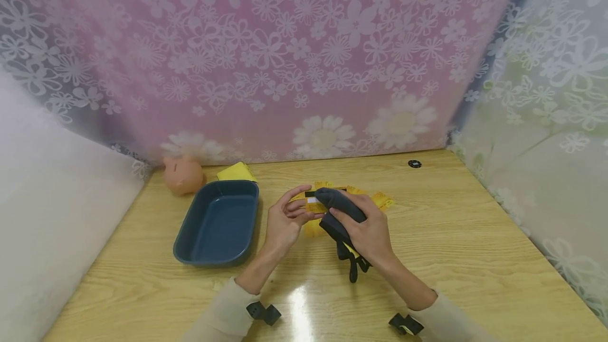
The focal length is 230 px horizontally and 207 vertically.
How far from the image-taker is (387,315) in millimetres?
413

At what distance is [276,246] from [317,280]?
6.30 inches

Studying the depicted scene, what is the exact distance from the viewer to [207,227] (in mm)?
583

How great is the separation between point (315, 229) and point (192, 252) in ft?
0.97

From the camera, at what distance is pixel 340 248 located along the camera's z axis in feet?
1.33

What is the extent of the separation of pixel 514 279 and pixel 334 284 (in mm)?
352

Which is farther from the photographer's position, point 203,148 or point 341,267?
point 203,148

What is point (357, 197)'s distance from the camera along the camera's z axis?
15.77 inches

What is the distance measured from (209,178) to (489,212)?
2.540 ft

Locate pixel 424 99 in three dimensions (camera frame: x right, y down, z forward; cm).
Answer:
(33.2, -20.9, 59.6)

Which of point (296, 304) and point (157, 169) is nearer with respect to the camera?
point (296, 304)

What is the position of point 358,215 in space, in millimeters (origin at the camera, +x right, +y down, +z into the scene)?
(105, 85, 391)

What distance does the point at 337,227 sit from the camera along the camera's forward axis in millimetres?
405

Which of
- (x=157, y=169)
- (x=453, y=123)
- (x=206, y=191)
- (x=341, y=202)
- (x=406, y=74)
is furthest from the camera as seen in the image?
(x=157, y=169)

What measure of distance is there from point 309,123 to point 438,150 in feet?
1.50

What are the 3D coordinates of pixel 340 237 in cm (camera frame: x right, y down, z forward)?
(7.5, 13.1, 40.4)

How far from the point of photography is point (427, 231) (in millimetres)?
537

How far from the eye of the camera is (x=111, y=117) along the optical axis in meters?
0.59

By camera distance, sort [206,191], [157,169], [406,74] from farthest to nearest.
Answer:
[157,169] → [206,191] → [406,74]

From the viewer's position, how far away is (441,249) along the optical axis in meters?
0.50

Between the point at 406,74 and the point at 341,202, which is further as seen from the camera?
the point at 406,74

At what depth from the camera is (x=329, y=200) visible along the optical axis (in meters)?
0.41

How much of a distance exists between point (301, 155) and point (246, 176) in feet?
0.61
